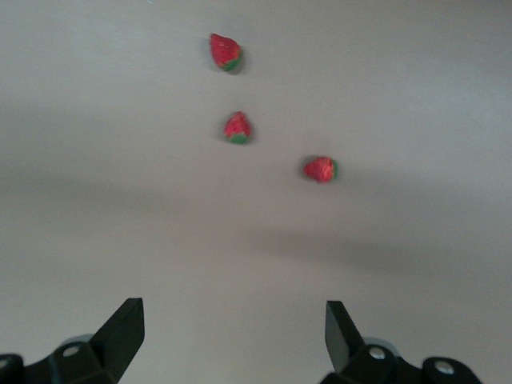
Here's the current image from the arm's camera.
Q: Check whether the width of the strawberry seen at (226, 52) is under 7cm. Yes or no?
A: yes
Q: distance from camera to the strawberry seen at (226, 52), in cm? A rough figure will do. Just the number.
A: 32
